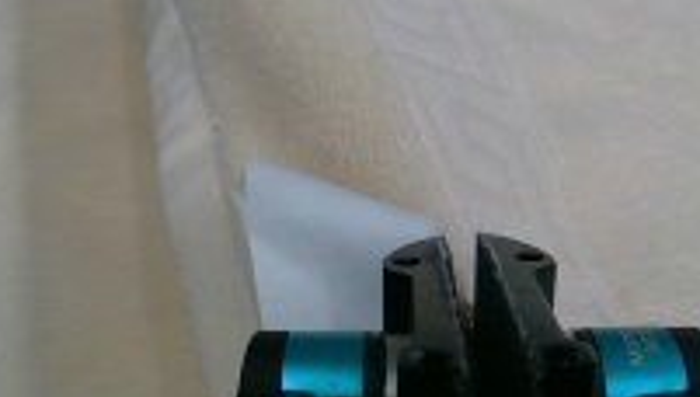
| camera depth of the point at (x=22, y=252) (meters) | 0.221 |
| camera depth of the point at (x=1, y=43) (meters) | 0.277 |
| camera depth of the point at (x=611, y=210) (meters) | 0.223 |
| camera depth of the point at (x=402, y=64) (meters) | 0.248 |
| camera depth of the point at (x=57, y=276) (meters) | 0.215 |
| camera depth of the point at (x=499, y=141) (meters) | 0.237 |
